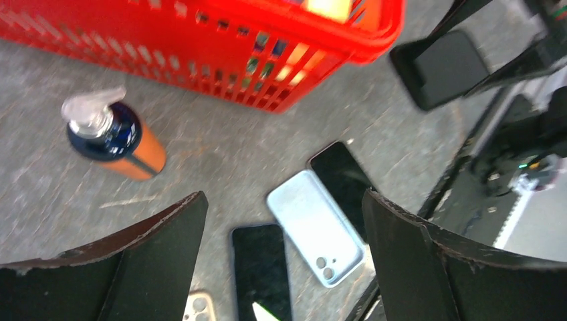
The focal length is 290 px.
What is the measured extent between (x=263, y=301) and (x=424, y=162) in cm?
32.1

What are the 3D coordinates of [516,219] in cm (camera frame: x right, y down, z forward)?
(38.3, 9.8, 47.9)

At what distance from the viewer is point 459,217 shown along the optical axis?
456mm

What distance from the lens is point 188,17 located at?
0.209 metres

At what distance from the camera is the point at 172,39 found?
25.0 cm

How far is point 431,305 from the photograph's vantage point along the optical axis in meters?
0.079

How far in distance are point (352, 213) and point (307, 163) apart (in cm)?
9.5

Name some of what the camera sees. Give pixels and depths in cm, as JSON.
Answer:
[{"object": "bottle", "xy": [114, 134], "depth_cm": 22.8}]

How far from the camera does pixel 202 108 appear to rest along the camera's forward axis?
0.396 meters

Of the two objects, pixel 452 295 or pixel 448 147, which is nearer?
pixel 452 295

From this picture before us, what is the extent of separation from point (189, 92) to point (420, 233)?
37.2 cm

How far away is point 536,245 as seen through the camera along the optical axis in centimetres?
47.9

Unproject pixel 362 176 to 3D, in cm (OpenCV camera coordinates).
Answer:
(10.9, 2.3, 42.4)

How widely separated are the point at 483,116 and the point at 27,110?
2.239 feet

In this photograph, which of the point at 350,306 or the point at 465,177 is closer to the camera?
the point at 350,306

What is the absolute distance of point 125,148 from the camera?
240 millimetres

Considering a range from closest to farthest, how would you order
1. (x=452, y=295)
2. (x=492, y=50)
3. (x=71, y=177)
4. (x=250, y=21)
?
(x=452, y=295), (x=250, y=21), (x=71, y=177), (x=492, y=50)

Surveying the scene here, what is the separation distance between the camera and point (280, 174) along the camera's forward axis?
0.404 m
